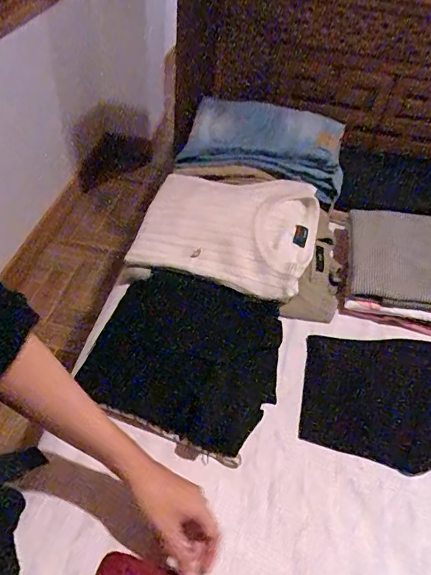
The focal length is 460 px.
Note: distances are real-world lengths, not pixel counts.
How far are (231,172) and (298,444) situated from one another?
0.502 m

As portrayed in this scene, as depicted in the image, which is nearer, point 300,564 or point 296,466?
point 300,564

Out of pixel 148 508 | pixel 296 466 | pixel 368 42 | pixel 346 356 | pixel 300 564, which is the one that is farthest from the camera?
pixel 368 42

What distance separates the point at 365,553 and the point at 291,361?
0.848ft

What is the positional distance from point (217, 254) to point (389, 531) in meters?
0.427

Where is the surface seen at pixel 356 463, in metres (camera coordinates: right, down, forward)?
(0.174, 0.218, 0.565)

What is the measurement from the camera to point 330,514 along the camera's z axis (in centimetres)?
52.6

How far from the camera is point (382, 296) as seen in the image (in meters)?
0.678

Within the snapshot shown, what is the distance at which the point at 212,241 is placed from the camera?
0.717 meters

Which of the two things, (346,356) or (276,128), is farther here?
(276,128)

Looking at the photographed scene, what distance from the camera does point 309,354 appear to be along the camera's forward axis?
684mm

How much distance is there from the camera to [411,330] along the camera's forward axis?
2.294ft

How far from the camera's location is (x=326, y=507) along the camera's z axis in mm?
532

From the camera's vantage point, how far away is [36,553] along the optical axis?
0.460 metres

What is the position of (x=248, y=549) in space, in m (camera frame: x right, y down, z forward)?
(0.036, 0.281, 0.490)

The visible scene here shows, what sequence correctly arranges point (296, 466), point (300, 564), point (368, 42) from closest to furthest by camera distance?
point (300, 564)
point (296, 466)
point (368, 42)

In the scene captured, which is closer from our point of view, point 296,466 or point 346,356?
point 296,466

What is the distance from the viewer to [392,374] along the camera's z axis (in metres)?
0.651

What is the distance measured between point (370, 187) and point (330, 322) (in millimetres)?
563

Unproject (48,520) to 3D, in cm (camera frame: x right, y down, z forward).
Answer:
(-17.6, 24.5, 48.1)

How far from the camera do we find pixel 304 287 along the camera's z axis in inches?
27.86

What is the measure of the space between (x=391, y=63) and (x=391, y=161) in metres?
0.247

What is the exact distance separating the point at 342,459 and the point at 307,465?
4.6cm
